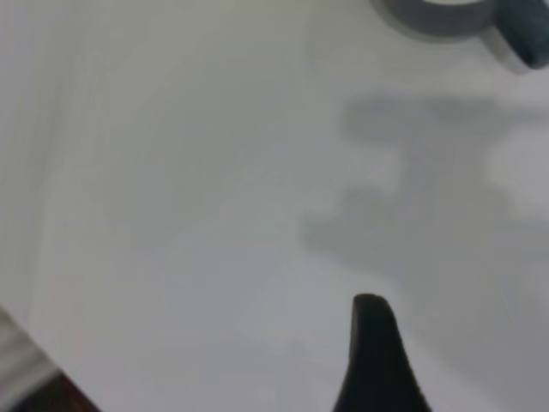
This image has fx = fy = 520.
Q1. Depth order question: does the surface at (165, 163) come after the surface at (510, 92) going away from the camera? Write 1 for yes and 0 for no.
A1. 1

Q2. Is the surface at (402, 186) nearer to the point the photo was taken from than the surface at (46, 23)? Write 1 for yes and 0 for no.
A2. 1

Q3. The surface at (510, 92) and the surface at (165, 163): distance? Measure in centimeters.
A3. Just about 23.7 centimetres.

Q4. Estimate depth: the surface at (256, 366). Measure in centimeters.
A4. It's about 39.4 centimetres away.

